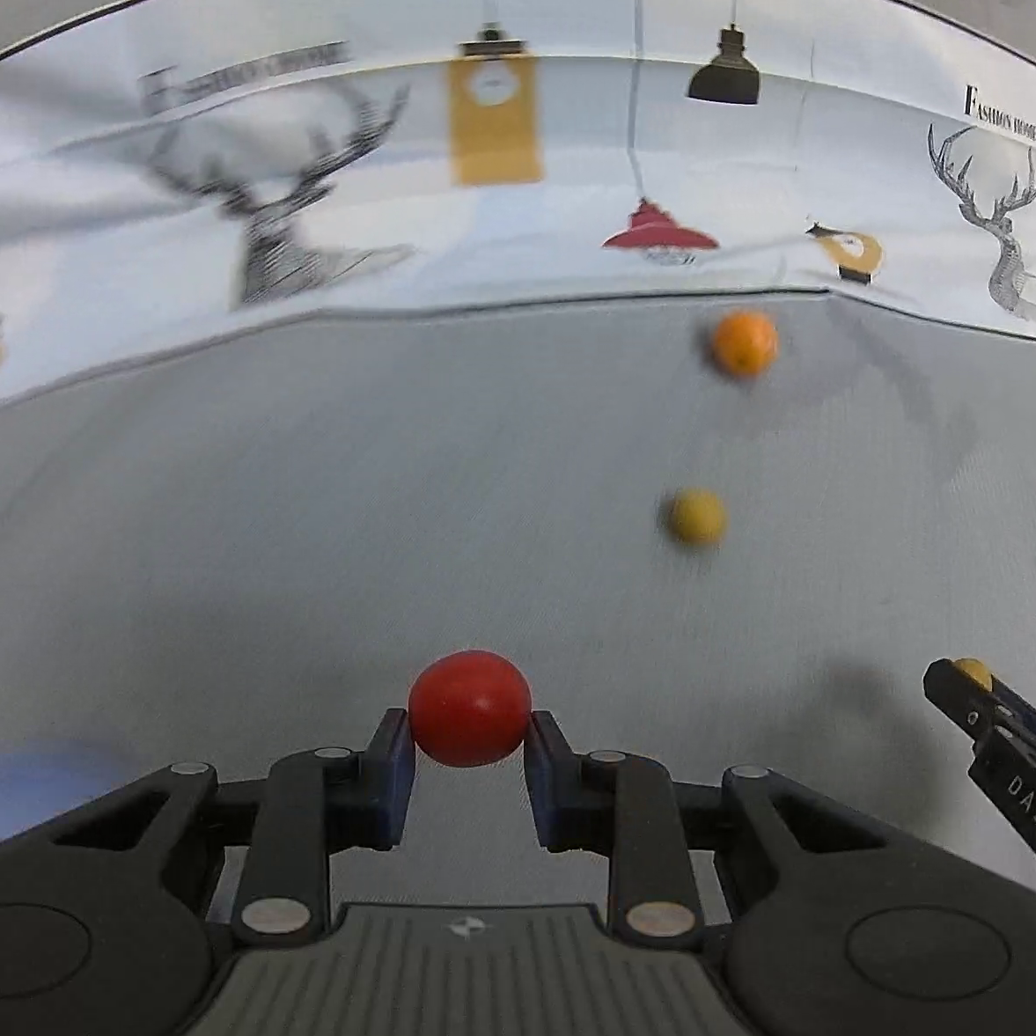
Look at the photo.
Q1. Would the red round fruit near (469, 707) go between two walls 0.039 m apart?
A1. Yes.

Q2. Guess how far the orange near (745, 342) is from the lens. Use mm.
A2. 316 mm.

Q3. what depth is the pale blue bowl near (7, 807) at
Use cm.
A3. 21.9 cm.

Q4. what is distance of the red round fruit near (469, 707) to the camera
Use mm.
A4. 133 mm.

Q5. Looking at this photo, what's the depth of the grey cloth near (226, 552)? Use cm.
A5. 28.6 cm.

